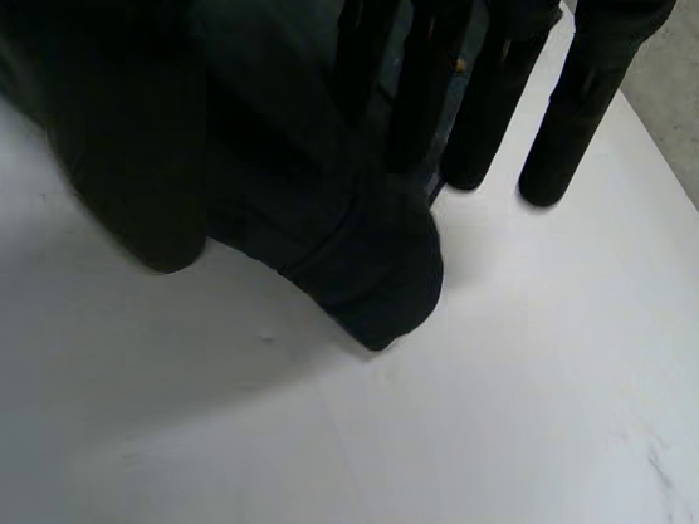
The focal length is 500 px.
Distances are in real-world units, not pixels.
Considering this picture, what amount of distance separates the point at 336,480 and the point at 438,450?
0.039 m

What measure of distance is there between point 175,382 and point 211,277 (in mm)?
29

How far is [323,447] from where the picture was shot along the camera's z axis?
0.131 m

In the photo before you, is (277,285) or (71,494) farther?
(277,285)

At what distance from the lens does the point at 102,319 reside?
11.4 cm

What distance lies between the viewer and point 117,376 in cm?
11.1

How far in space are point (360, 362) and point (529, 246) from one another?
5.14 inches

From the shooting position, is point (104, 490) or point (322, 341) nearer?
point (104, 490)

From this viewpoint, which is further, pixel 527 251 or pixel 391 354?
pixel 527 251

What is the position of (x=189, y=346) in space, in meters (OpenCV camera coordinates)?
(-0.039, 0.021, 0.123)

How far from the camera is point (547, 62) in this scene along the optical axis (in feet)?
1.281

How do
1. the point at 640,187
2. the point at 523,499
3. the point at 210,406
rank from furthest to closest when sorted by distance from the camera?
1. the point at 640,187
2. the point at 523,499
3. the point at 210,406

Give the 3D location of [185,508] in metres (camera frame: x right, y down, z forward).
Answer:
(-0.035, 0.052, 0.107)

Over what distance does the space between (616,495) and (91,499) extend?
0.190m

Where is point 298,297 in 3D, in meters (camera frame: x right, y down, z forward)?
(-0.015, 0.010, 0.147)

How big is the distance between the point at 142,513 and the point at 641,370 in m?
0.248

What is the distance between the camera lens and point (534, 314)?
8.55 inches

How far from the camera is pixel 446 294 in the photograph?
0.187m

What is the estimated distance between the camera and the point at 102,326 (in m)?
0.114

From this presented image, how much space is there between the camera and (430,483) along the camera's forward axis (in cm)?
14.6

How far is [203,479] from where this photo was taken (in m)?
0.111

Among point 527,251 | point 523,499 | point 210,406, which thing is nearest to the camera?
point 210,406

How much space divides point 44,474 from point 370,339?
0.086 metres
